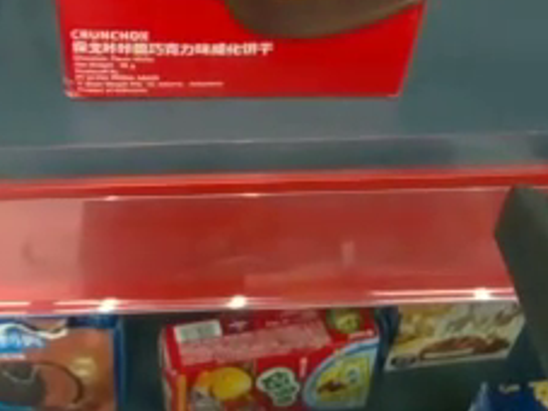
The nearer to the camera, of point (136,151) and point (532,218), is point (532,218).
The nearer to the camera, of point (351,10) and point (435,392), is point (351,10).
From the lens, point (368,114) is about 0.233 m away.
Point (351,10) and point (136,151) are 0.067 m apart.
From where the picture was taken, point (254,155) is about 0.221 m away.
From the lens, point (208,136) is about 0.218 m away.
